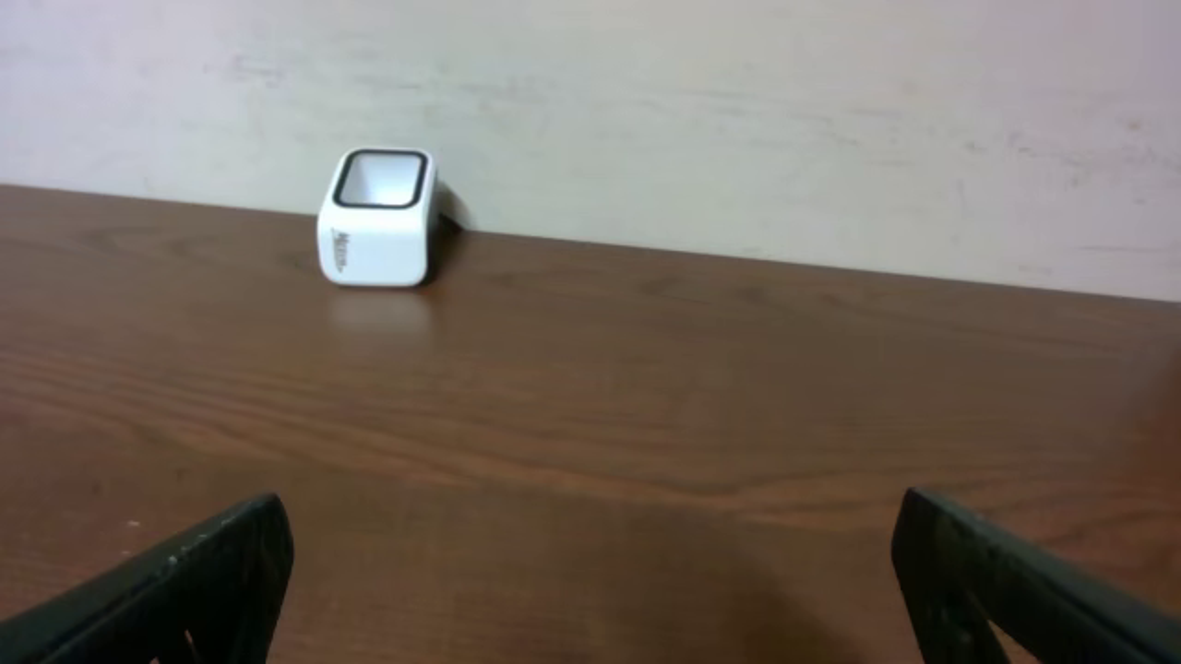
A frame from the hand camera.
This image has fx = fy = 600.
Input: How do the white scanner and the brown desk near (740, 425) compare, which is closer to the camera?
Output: brown desk
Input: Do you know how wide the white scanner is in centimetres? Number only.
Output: 8.9
